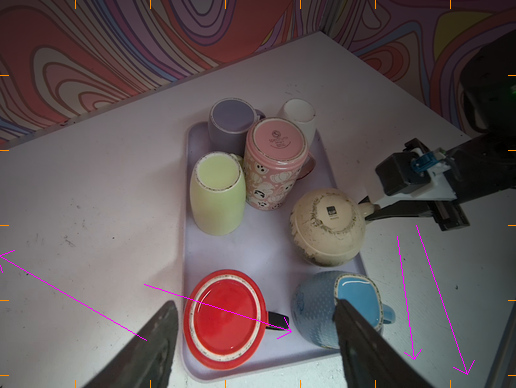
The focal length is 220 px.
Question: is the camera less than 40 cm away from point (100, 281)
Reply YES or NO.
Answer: YES

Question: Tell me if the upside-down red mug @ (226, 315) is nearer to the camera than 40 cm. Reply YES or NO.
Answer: YES

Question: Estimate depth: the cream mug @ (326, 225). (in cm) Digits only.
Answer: 27.9

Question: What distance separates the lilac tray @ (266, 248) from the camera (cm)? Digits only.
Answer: 33.7

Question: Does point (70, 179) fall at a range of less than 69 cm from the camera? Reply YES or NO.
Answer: YES

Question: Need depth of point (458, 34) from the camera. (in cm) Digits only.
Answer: 51.0

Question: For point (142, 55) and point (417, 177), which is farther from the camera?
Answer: point (142, 55)

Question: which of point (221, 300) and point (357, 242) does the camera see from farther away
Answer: point (357, 242)

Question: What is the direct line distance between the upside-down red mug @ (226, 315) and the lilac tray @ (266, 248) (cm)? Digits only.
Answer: 13.4

